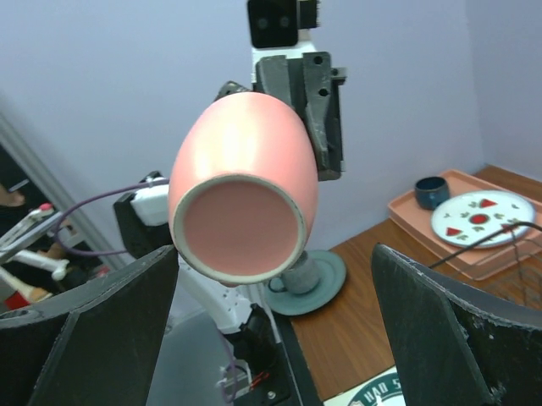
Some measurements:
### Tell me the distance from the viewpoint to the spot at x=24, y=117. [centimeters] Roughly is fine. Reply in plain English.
Seen from the camera, the spot at x=24, y=117 lies at a depth of 66 centimeters.

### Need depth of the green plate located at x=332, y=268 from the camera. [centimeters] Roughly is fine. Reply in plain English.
In camera coordinates, the green plate located at x=332, y=268 has a depth of 85 centimeters.

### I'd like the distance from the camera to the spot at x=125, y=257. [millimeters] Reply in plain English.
Relative to the camera, the spot at x=125, y=257 sits at a depth of 808 millimeters.

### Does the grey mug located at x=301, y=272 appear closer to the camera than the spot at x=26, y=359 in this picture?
no

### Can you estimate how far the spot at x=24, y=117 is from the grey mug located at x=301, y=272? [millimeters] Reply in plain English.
Measured point to point, the grey mug located at x=301, y=272 and the spot at x=24, y=117 are 670 millimeters apart.

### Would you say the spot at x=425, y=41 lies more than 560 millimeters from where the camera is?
yes

